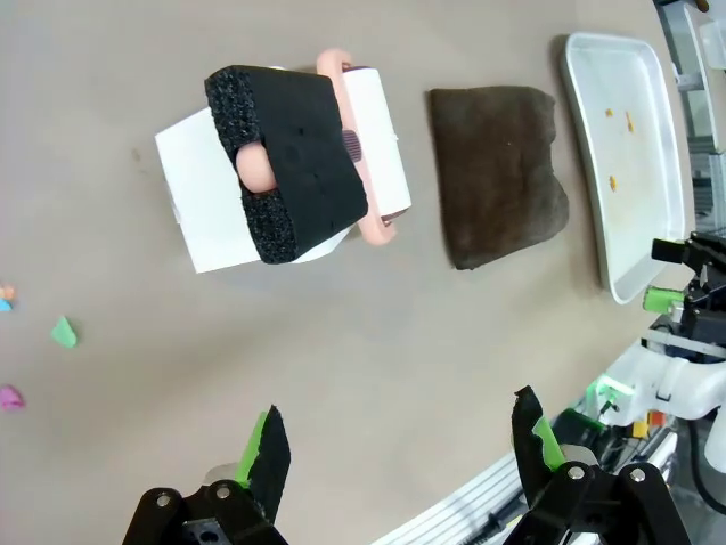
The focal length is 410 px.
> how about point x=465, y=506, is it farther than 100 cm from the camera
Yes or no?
no
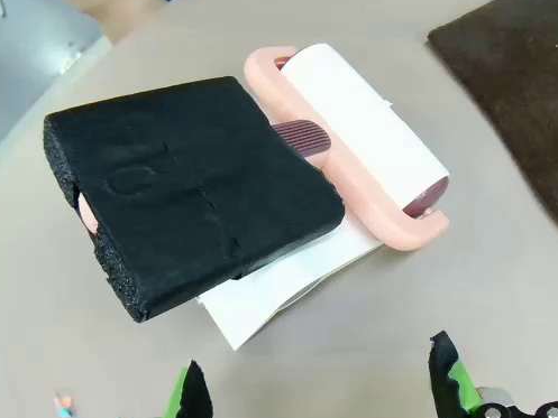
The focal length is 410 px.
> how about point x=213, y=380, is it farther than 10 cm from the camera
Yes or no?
yes
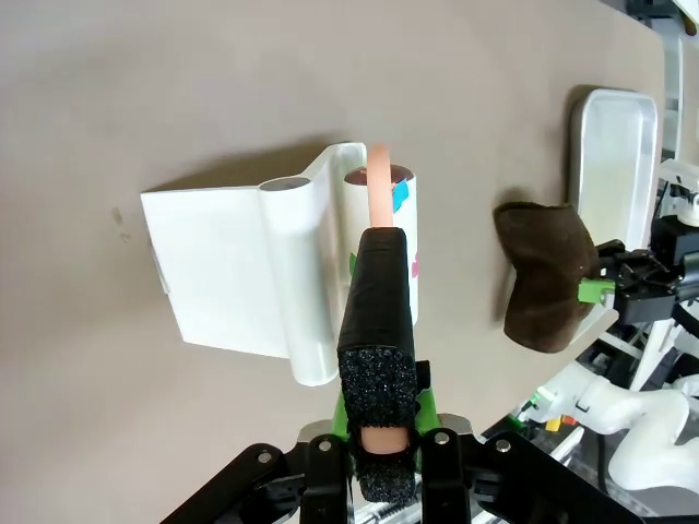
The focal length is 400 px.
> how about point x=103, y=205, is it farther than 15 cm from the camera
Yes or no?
yes
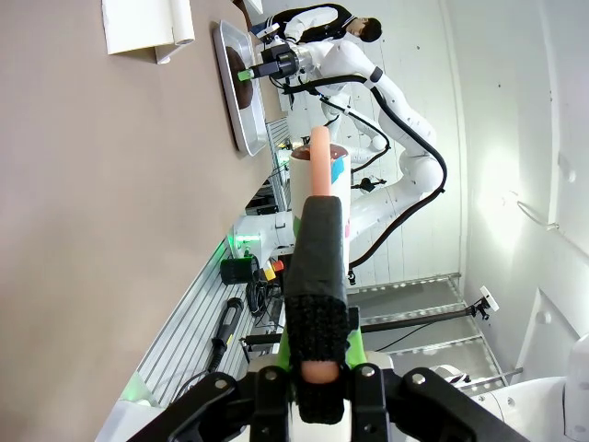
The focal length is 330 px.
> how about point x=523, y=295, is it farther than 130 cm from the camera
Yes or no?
yes
